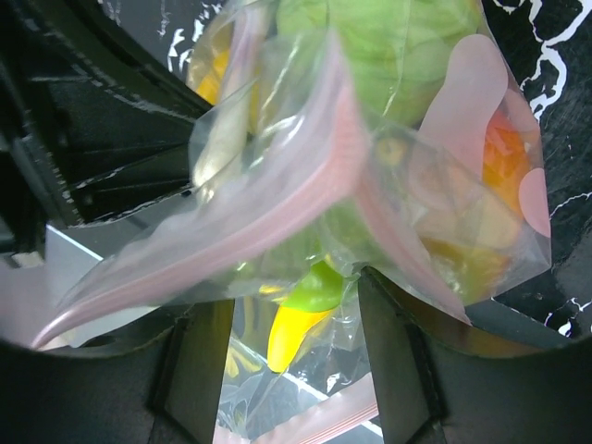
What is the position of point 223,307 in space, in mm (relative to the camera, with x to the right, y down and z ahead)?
(-27, 29, 127)

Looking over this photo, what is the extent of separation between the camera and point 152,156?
0.454 feet

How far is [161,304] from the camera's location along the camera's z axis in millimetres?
100

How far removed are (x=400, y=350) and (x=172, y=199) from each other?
0.278 metres

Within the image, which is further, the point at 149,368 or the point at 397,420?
the point at 397,420

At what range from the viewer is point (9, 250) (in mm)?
115

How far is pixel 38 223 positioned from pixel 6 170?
0.85 inches

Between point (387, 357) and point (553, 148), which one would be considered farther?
point (553, 148)

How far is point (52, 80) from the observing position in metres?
0.100

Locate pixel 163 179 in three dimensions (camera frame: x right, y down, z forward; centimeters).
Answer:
(-5.8, -2.0, 15.4)

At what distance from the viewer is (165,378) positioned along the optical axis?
74mm

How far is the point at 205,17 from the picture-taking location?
0.820 ft

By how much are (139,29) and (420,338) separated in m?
0.303

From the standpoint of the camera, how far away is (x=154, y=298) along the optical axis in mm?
96

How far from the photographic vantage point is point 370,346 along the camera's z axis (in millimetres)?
127

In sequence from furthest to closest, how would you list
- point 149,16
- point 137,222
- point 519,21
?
point 137,222 > point 149,16 > point 519,21

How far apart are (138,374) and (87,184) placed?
9.9 cm

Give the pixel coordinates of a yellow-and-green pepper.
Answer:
(294, 333)
